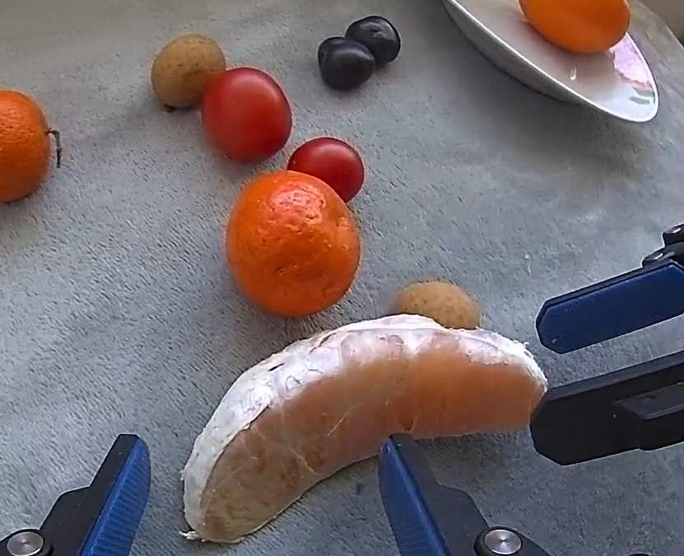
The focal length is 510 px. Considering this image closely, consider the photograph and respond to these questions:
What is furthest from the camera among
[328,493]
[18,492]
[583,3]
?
[583,3]

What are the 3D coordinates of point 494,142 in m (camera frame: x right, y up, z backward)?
(0.072, 0.063, -0.222)

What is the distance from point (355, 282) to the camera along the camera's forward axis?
168 mm

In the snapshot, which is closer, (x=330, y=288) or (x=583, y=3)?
(x=330, y=288)

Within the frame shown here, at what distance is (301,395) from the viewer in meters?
0.119

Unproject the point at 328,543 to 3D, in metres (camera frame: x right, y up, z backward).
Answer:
(-0.002, -0.074, -0.128)

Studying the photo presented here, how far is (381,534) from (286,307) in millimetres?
71

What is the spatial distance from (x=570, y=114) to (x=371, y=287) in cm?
18.1

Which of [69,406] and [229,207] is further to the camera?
[229,207]

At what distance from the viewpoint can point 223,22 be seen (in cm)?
20.2

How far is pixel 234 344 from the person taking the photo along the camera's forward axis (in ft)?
0.478

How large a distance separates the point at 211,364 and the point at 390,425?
5.4 centimetres

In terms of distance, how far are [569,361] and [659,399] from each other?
9.1 cm

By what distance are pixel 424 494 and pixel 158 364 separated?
0.083 m

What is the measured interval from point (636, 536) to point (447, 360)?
4.97 inches

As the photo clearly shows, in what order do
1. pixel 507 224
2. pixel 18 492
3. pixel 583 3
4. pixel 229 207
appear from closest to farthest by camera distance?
pixel 18 492 < pixel 229 207 < pixel 507 224 < pixel 583 3

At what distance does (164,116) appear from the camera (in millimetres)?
172

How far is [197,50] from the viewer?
16.0cm

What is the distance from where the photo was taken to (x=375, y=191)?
0.611ft

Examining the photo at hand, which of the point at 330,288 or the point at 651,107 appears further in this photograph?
the point at 651,107

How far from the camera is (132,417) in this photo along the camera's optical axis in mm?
126

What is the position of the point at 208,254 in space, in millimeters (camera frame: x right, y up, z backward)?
(-42, 7, -155)

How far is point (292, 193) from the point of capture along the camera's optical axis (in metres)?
0.133
